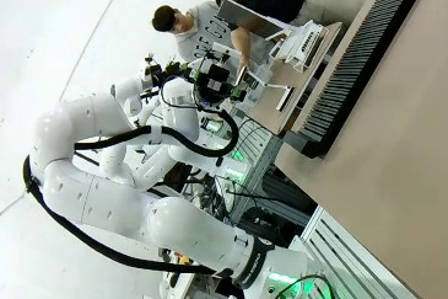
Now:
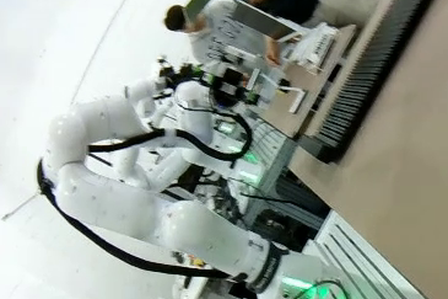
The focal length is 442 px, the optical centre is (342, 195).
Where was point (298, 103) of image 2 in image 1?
[284, 101]
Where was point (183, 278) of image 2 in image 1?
[170, 276]
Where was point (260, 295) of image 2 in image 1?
[246, 291]
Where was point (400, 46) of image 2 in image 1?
[385, 41]
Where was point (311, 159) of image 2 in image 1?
[296, 154]
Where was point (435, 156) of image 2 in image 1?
[418, 149]
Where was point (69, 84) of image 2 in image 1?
[56, 83]
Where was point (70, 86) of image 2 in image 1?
[58, 85]
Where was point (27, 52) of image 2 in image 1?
[15, 50]
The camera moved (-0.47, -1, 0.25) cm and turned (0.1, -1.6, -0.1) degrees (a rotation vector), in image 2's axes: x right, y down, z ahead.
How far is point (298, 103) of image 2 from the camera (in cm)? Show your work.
Match in image 1: (284, 101)
Lens distortion: small
Corrected for the turn = (284, 101) rotated by (-0.1, 1.6, 0.1) degrees = (297, 102)
Disparity in x = 297 - 298 = -1 px, too small to triangulate
Estimated depth ≈ 206.2 cm
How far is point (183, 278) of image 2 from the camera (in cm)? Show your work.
Match in image 1: (170, 276)
Lens distortion: too large to triangulate
Estimated depth ≈ 251.7 cm
